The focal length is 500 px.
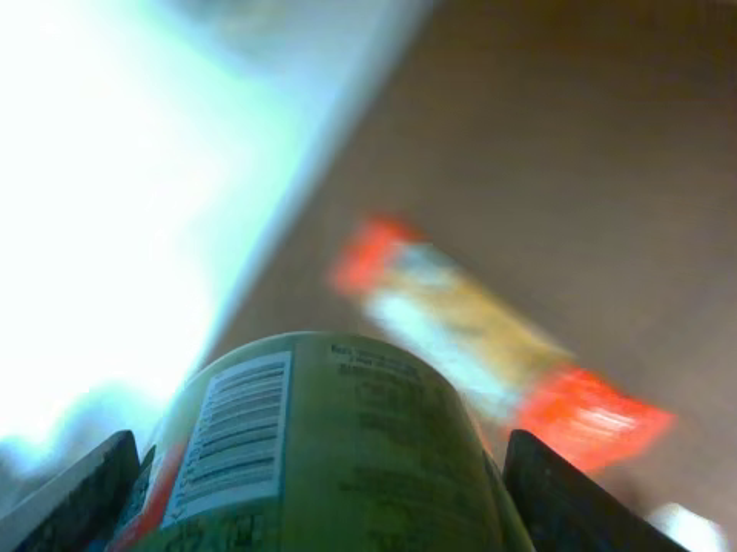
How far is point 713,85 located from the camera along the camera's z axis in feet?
1.232

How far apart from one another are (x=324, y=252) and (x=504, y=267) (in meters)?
0.208

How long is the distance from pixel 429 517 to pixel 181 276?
22.88 inches

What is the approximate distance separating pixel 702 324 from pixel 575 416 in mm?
105

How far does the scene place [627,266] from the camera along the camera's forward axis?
0.386m

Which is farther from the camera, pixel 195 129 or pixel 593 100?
pixel 195 129

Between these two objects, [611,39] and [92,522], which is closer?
[92,522]

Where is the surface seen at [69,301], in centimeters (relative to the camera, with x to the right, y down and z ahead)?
(-32.3, 2.7, 51.3)

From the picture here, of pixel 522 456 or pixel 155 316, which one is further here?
pixel 155 316

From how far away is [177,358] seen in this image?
658 mm

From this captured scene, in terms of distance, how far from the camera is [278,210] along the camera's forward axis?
0.618 meters

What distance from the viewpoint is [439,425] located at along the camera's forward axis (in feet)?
0.257

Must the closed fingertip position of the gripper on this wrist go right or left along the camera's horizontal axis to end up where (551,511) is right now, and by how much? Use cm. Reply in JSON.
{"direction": "right", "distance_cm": 3.2}

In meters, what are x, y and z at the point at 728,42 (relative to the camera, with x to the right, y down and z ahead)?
(0.257, -0.168, 0.375)

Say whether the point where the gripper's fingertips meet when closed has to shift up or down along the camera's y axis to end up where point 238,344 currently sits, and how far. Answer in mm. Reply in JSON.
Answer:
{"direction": "down", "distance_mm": 52}

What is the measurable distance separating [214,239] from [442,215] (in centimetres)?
28.1

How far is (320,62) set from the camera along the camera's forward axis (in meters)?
0.561

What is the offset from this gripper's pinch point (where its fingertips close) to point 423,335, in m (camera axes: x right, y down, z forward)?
(0.055, 0.018, 0.358)

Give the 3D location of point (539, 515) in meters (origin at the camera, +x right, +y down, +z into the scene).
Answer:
(0.024, 0.034, 0.072)

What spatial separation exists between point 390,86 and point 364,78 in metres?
0.041

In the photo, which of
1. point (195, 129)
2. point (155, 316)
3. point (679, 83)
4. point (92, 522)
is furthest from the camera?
point (155, 316)

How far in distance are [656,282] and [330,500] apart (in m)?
0.380

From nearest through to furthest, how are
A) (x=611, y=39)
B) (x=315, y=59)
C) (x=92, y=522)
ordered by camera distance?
(x=92, y=522) < (x=611, y=39) < (x=315, y=59)

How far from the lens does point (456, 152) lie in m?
0.488

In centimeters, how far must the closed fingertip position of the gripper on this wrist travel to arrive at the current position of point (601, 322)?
34.7

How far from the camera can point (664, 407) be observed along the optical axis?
0.359 meters

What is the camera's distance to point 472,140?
48.1cm
